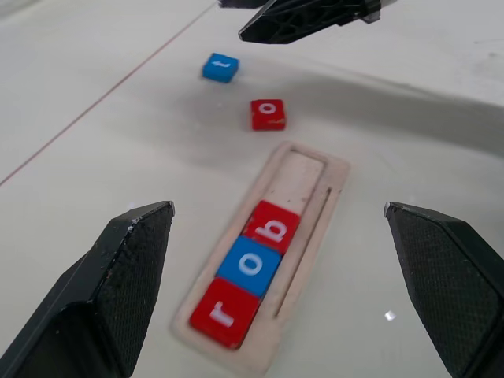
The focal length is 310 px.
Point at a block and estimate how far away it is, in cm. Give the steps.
Pixel: (249, 267)
Opposite edges: (228, 254), (272, 277)
Apparent span = sqrt((272 - 228)**2 + (277 - 254)**2) = 50 px
Actual span ~ 3.0 cm
Distance = focal length * actual span / apparent span = 310 * 3.0 / 50 = 18.6 cm
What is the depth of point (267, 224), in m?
0.206
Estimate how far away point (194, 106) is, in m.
0.286
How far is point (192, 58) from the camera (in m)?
0.328
